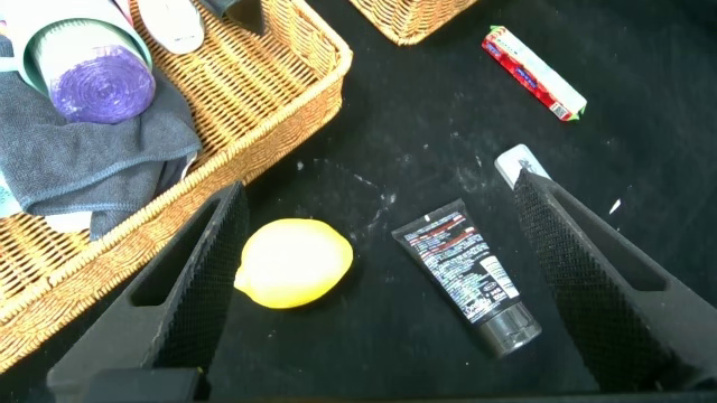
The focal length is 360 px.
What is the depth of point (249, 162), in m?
0.293
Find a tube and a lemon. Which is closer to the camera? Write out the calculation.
Tube: pixel (441, 240), depth ≈ 31.5 cm
Lemon: pixel (297, 255), depth ≈ 25.5 cm
Comparison: 25.5 < 31.5
Closer: lemon
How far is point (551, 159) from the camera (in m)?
0.377
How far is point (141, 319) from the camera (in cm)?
6.8
